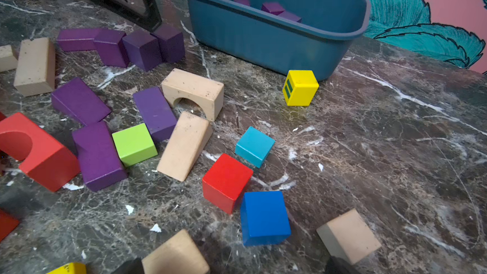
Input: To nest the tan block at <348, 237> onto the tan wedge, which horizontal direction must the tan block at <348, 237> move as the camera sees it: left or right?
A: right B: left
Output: B
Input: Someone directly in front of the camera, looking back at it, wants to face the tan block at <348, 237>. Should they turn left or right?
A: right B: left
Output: B
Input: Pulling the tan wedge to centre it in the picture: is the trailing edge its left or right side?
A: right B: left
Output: B
